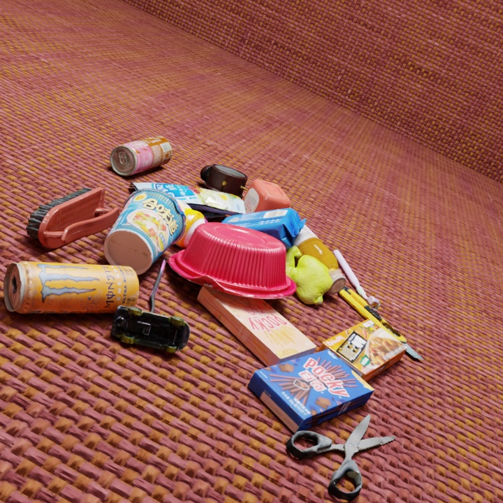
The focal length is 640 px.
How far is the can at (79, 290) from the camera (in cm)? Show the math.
Opposite edges: (4, 286), (139, 286)
Actual size parallel to the image plane ≈ 15.6 cm
Size in pixels = 139 - 4 = 135 px
Depth = focal length · actual size / size in pixels = 640 · 15.6 / 135 = 74.0 cm
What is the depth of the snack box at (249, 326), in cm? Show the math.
Opposite edges: (202, 286), (284, 359)
Actual size parallel to the image plane ≈ 14.9 cm
Size in pixels = √((284 - 202)² + (359 - 286)²) = 110 px
Depth = focal length · actual size / size in pixels = 640 · 14.9 / 110 = 86.7 cm
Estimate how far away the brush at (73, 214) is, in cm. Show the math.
Opposite edges: (37, 240), (117, 207)
Actual size parallel to the image plane ≈ 11.8 cm
Size in pixels = √((117 - 37)² + (240 - 207)²) = 87 px
Depth = focal length · actual size / size in pixels = 640 · 11.8 / 87 = 86.8 cm
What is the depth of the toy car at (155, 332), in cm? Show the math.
Opposite edges: (113, 321), (188, 338)
Actual size parallel to the image plane ≈ 9.0 cm
Size in pixels = √((188 - 113)² + (338 - 321)²) = 77 px
Depth = focal length · actual size / size in pixels = 640 · 9.0 / 77 = 74.8 cm
